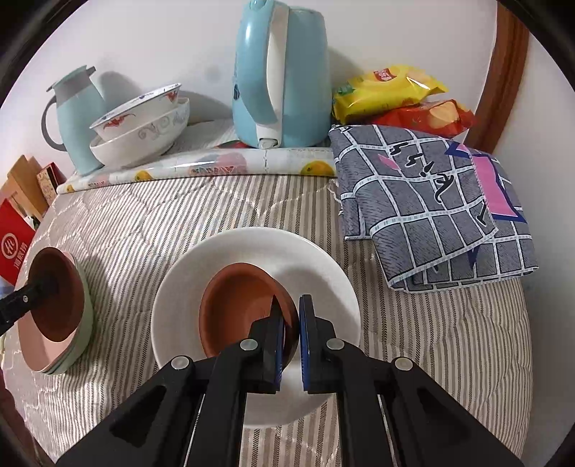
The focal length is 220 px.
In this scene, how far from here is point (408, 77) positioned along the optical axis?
217mm

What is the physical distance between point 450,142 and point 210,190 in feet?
0.974

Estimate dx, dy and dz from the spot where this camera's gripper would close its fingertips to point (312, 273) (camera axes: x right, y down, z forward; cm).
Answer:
(1.2, -1.8, 1.3)

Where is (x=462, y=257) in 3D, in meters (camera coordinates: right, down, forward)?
(0.180, 0.013, 0.183)

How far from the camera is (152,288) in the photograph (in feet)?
0.599

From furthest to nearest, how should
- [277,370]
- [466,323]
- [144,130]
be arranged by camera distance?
[144,130] → [466,323] → [277,370]

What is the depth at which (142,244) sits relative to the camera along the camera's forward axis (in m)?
0.213

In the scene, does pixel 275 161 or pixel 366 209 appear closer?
pixel 366 209

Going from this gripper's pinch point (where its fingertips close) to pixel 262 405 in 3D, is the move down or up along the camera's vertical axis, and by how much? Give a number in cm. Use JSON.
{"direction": "down", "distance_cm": 5.2}

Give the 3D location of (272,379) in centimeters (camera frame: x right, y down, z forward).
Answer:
(-0.6, 4.5, 6.4)

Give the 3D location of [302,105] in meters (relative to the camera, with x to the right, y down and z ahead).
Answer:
(0.012, -0.169, 0.230)

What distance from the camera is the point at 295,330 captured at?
0.332 feet

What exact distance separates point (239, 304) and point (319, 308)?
53 millimetres

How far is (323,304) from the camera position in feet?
0.451

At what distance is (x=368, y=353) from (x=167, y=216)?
255 mm

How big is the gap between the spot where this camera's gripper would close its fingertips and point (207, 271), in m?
0.063

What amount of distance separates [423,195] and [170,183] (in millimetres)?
309

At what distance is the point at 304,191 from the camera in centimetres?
24.9

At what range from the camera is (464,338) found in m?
0.151

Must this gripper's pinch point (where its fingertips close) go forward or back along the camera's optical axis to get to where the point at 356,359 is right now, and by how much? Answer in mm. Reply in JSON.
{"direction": "back", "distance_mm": 61}

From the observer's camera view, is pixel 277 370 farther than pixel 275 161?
No

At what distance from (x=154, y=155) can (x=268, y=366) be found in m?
0.350

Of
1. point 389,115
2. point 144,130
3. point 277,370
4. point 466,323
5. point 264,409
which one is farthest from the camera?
point 389,115

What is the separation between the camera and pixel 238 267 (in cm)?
11.4

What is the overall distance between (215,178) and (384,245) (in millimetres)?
219

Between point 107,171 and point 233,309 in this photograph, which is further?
point 107,171

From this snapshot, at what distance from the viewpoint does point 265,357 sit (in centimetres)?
7.4
